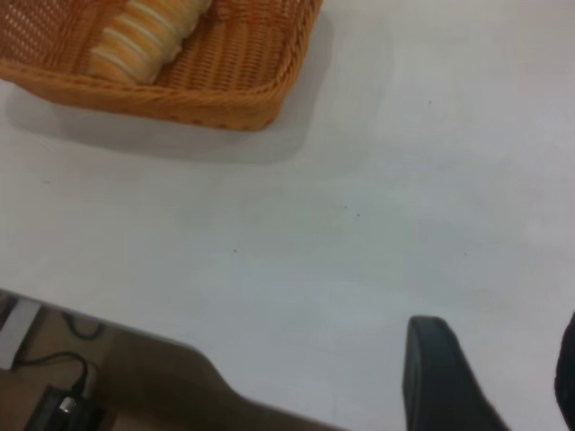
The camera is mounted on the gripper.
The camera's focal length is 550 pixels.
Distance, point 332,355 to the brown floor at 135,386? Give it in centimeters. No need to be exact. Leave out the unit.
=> 83
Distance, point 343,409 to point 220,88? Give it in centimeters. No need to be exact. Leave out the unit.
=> 31
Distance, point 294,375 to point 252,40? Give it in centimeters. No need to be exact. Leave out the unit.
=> 32
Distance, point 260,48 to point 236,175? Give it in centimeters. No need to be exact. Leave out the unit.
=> 14
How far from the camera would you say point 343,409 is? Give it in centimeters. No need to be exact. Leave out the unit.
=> 39
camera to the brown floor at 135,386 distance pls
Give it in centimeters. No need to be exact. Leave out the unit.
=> 112
